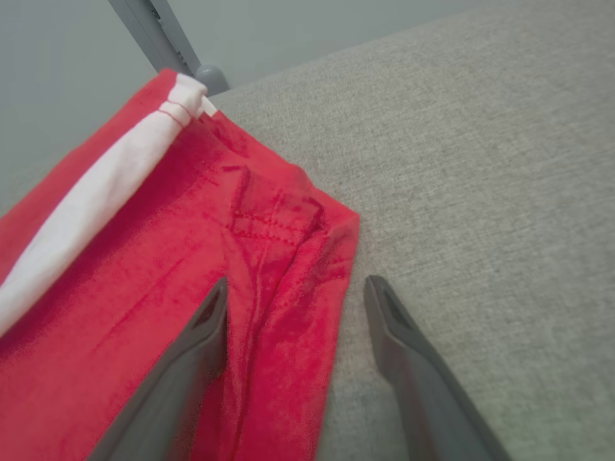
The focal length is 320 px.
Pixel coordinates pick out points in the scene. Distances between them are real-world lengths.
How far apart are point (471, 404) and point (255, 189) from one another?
0.092 m

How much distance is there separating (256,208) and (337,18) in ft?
1.317

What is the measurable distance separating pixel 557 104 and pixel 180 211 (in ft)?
0.477

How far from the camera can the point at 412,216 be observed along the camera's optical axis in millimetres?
104

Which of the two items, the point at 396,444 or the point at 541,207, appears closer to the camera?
the point at 396,444

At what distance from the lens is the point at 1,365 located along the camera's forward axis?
0.103 m

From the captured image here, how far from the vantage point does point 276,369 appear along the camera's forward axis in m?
0.084

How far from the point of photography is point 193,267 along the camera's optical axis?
0.363 feet

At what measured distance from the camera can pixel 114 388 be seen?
0.092 m

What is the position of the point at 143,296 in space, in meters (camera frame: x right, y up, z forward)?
(-0.058, -0.023, 0.109)

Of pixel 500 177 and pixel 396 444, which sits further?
pixel 500 177

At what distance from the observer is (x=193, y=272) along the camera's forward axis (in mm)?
110

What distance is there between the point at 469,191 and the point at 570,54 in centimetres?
8.2

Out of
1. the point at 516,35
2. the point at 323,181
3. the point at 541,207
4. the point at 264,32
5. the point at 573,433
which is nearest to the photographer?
the point at 573,433

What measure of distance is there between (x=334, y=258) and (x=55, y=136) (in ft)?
1.944

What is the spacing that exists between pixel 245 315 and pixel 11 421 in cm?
8.7

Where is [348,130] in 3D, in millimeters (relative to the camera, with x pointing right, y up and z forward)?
(17, 41, 134)

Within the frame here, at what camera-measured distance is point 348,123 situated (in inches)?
5.40

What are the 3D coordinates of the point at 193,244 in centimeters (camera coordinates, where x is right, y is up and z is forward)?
(-4.3, -0.5, 11.6)

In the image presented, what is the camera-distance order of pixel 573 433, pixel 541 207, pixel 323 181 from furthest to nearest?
pixel 323 181 → pixel 541 207 → pixel 573 433

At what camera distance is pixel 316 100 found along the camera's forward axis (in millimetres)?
152

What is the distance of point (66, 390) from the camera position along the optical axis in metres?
0.094

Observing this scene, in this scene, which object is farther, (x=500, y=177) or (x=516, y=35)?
(x=516, y=35)
